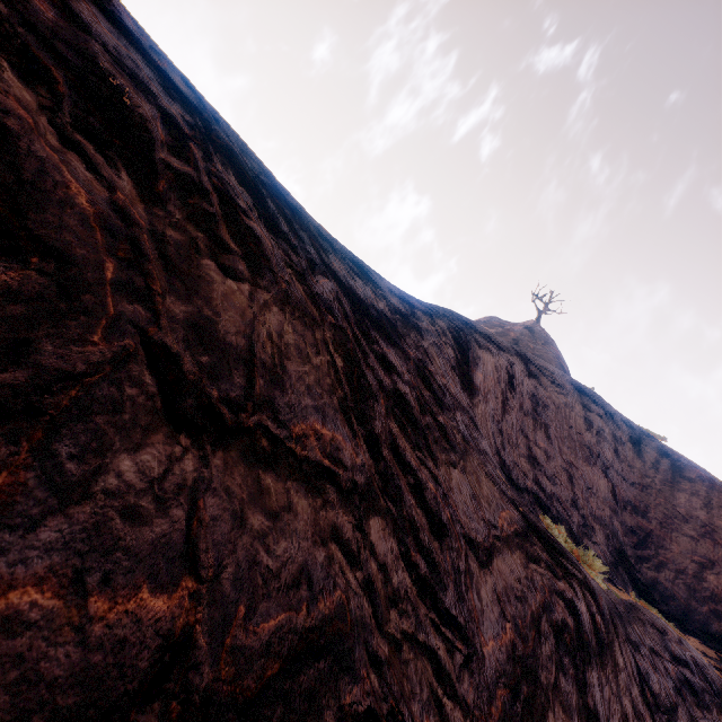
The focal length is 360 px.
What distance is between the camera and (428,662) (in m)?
1.98

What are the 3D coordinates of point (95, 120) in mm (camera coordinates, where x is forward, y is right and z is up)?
(1475, -1085, 984)

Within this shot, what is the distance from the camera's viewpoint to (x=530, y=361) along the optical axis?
496 inches

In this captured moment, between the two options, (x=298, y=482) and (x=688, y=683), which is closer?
(x=298, y=482)

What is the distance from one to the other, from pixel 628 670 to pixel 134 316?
23.0 ft

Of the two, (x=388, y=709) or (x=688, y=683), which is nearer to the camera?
(x=388, y=709)

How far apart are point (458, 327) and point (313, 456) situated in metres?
7.06

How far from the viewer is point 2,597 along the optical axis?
0.70 metres

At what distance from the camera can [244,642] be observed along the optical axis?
107cm

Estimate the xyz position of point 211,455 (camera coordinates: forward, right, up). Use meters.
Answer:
(1.27, -0.53, -0.33)

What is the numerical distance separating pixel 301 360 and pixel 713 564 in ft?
49.9

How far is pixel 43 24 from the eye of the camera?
1467 mm

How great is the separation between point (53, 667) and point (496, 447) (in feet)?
27.1

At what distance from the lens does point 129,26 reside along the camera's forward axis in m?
2.30

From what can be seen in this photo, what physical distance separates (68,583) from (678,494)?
1699cm

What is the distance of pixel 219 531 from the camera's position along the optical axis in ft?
3.81

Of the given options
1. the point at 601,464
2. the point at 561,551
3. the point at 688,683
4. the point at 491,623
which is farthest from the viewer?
the point at 601,464

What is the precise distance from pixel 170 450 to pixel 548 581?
4156 millimetres

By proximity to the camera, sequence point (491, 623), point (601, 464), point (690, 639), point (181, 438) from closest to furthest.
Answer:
point (181, 438) < point (491, 623) < point (690, 639) < point (601, 464)

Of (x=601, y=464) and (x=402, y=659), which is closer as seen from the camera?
(x=402, y=659)

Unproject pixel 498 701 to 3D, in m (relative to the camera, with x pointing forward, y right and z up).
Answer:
(2.40, 0.91, -2.26)

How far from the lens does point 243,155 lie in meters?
3.02

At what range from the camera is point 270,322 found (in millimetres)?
2027
